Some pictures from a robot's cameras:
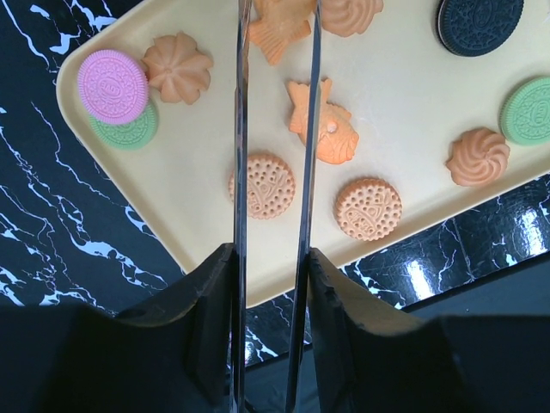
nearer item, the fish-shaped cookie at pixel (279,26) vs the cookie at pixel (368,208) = the fish-shaped cookie
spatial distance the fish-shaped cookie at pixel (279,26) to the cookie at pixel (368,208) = 13.4 cm
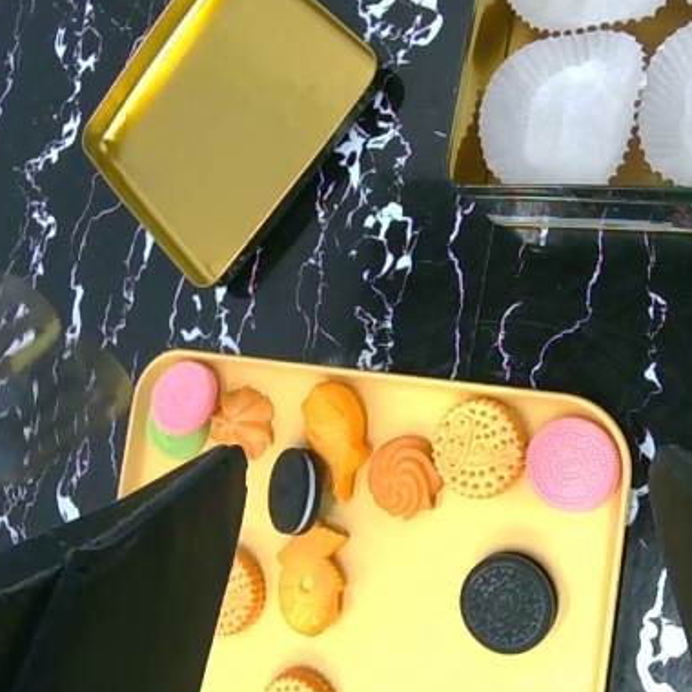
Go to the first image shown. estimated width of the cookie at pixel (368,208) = 4.9 cm
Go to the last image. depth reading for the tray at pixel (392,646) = 36.6 cm
